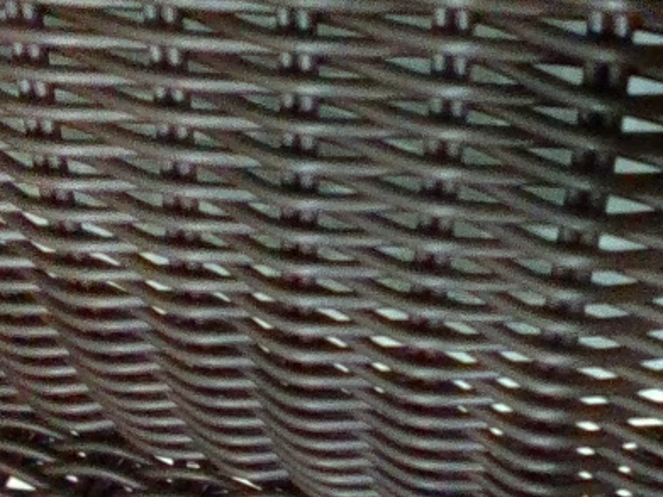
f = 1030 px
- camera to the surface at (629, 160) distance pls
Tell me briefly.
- The camera is 15.9 centimeters from the surface at (629, 160).
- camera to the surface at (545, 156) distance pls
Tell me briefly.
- The camera is 16.3 centimeters from the surface at (545, 156).
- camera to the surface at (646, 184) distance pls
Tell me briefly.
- The camera is 16.0 centimeters from the surface at (646, 184).
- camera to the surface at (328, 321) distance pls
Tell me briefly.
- The camera is 19.2 centimeters from the surface at (328, 321).
